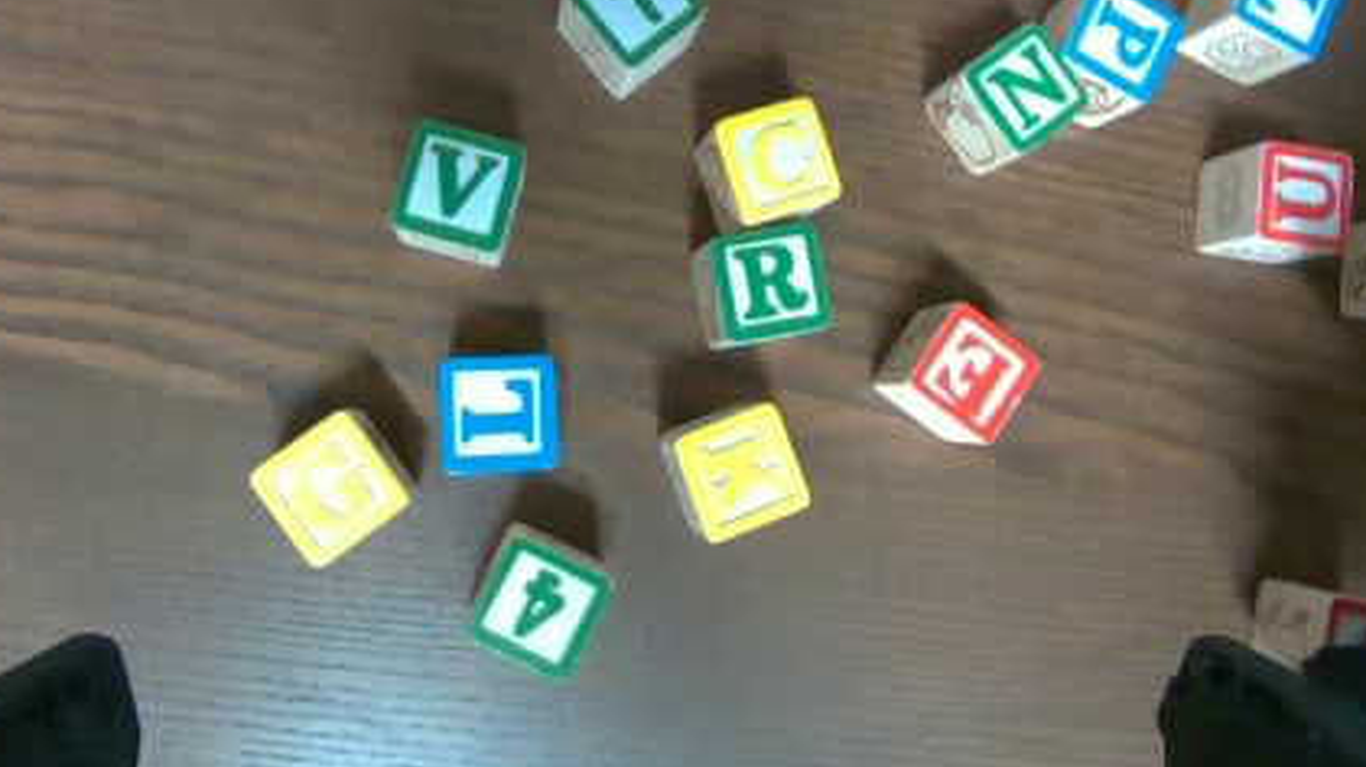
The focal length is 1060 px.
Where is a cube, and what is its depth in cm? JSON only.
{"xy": [330, 485], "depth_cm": 27.1}
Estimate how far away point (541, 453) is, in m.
0.277
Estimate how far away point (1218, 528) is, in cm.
33.4
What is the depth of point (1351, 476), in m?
0.341
